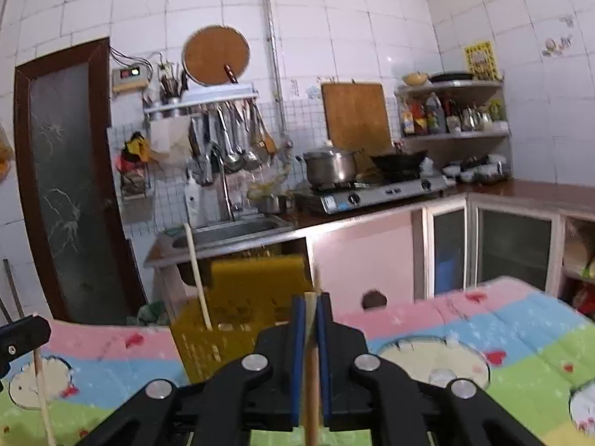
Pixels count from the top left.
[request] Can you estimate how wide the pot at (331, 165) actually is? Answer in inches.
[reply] 8.9 inches
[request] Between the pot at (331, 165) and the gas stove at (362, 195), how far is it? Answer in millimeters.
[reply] 198 millimeters
